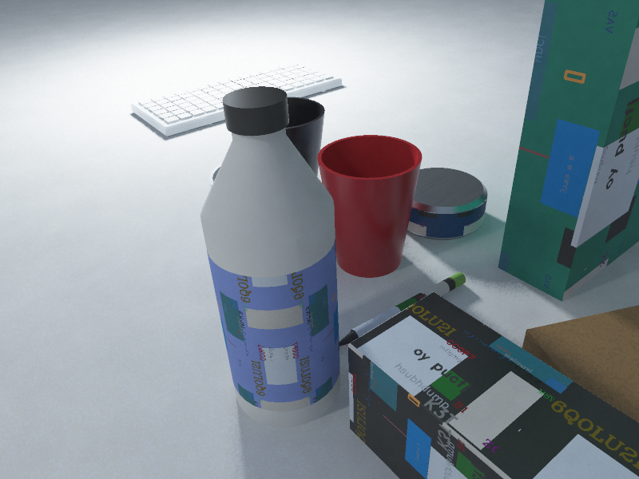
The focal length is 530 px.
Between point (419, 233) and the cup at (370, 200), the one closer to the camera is the cup at (370, 200).
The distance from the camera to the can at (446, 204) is 47 cm.
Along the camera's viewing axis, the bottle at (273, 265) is 26 cm out.
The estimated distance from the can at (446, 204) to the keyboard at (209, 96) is 46 cm.
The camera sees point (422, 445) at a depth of 26 cm.
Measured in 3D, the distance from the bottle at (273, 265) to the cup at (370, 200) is 15 cm.
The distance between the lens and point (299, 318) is 28 cm.
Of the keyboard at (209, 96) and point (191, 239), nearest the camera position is point (191, 239).
